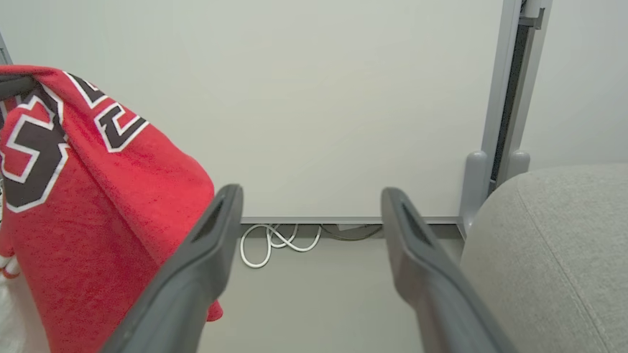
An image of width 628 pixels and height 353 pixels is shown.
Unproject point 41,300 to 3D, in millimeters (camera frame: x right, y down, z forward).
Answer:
(-160, 73, 200)

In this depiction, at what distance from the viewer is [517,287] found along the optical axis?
0.331 meters

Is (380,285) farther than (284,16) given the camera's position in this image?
Yes

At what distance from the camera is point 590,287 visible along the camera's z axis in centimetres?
26.9

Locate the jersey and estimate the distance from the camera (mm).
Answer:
(103, 210), 201 mm

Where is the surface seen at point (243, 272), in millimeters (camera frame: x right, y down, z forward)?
(-160, 219, 799)

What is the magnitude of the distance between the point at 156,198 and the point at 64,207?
0.158 ft

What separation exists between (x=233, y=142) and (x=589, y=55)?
68.4cm

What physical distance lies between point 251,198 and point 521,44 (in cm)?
62.0

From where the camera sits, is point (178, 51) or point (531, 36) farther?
point (178, 51)

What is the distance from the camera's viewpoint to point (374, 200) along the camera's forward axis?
786 millimetres

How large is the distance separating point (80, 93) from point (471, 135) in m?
0.663

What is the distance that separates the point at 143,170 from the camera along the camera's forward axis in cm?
20.8

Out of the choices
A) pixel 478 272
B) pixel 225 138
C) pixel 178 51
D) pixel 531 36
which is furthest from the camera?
pixel 225 138

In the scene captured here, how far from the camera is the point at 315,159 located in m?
0.753

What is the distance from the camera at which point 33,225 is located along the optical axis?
0.187 m

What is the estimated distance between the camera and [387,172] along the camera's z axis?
0.748 metres

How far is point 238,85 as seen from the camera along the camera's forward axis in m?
0.691
